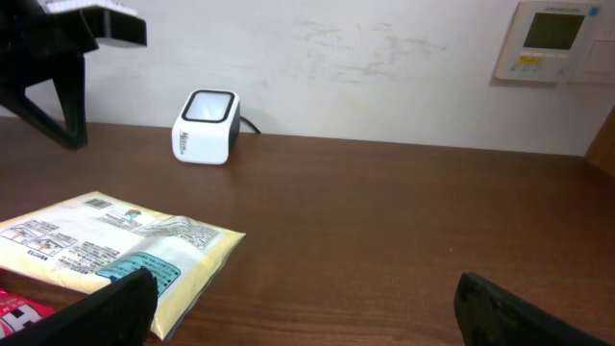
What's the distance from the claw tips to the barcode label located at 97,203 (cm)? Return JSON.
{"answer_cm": 33.9}

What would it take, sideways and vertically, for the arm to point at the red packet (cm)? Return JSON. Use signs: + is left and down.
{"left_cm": 21.8, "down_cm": 12.6}

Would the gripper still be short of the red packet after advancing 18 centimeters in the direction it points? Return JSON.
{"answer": false}

